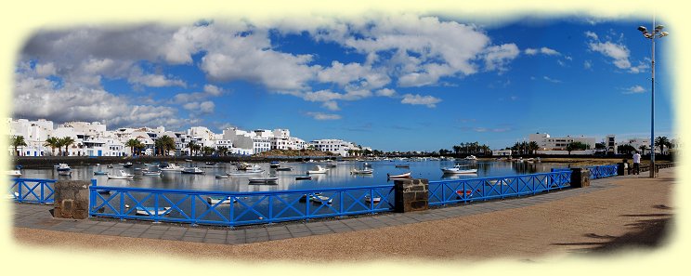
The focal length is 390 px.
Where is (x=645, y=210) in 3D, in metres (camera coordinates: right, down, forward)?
(9.07, 2.19, 11.84)

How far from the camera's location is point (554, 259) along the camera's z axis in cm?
690

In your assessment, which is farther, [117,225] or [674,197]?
[674,197]

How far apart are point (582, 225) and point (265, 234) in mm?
8034

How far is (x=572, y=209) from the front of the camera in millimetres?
12797

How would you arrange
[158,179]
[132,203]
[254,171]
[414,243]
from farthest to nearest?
[254,171] → [158,179] → [132,203] → [414,243]

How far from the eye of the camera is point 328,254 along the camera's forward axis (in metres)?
7.55

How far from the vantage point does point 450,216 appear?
11.6 meters

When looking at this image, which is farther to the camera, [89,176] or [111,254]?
[89,176]

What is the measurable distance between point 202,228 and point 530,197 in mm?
13142

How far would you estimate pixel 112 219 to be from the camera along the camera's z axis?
10.7m

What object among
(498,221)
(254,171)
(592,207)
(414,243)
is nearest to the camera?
(414,243)

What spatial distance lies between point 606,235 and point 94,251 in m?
10.8

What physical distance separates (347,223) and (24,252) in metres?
6.93

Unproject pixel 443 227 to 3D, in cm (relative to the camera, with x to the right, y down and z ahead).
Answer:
(252, 230, 1007)

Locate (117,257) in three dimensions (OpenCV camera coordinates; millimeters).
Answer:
(-4240, 2228, 7270)

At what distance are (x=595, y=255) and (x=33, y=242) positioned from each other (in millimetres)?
11209

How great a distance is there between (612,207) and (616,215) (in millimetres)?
1702

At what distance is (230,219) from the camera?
33.4 ft

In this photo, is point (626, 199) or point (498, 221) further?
point (626, 199)

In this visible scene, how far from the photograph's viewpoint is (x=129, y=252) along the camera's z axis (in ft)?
25.0

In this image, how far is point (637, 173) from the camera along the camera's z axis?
1178 inches

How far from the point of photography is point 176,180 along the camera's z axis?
57.1 m
